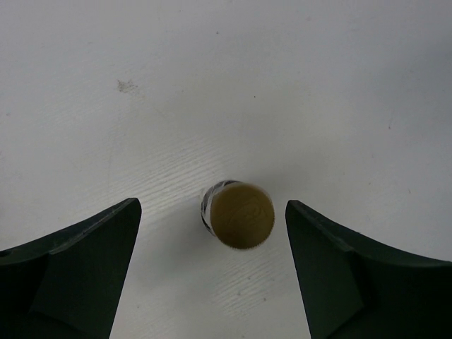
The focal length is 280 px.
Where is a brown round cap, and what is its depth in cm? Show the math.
Pixel: (242, 212)
Endpoints: (242, 183), (242, 248)
Span in pixels = 248 - 183 = 65 px
Physical span ~ 2.7 cm
Distance from the camera = focal length * physical span / span in pixels = 280 * 2.7 / 65 = 11.6 cm
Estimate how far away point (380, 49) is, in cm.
29.1
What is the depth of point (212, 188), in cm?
26.4
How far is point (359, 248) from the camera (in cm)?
8.2
